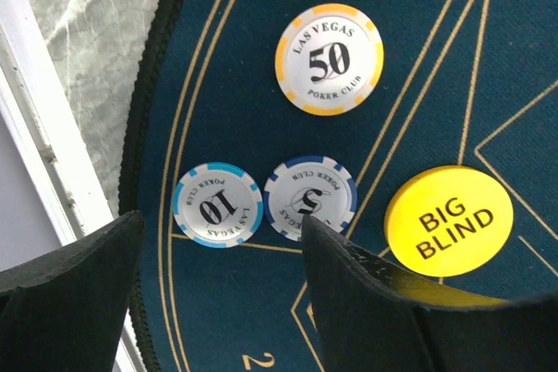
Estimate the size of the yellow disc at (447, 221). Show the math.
Real span ≈ 5.2 cm
Opposite edges: (385, 221), (512, 221)
Apparent span = 512 − 385 = 127 px
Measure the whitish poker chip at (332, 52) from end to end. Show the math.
Real span ≈ 4.1 cm
Opposite edges: (304, 110), (355, 8)
Apparent span = √((355 − 304)² + (110 − 8)²) = 114 px
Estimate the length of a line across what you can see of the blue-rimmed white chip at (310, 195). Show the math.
Real span ≈ 3.9 cm
Opposite edges: (265, 205), (355, 186)
Apparent span = √((355 − 265)² + (205 − 186)²) = 92 px
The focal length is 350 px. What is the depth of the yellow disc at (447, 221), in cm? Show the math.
Depth = focal length × real span ÷ apparent span = 350 × 5.2 ÷ 127 = 14.3 cm
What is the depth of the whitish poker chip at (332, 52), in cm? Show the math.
Depth = focal length × real span ÷ apparent span = 350 × 4.1 ÷ 114 = 12.6 cm
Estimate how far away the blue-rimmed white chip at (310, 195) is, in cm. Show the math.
Depth = focal length × real span ÷ apparent span = 350 × 3.9 ÷ 92 = 14.8 cm
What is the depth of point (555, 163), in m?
0.14
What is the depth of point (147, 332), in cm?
18.6
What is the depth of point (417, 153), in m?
0.14
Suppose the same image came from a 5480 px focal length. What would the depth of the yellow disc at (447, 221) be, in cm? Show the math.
Depth = focal length × real span ÷ apparent span = 5480 × 5.2 ÷ 127 = 224.4 cm
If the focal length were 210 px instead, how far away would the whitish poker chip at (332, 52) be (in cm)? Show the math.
Depth = focal length × real span ÷ apparent span = 210 × 4.1 ÷ 114 = 7.6 cm
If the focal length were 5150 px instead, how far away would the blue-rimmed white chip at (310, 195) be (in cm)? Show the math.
Depth = focal length × real span ÷ apparent span = 5150 × 3.9 ÷ 92 = 218.3 cm
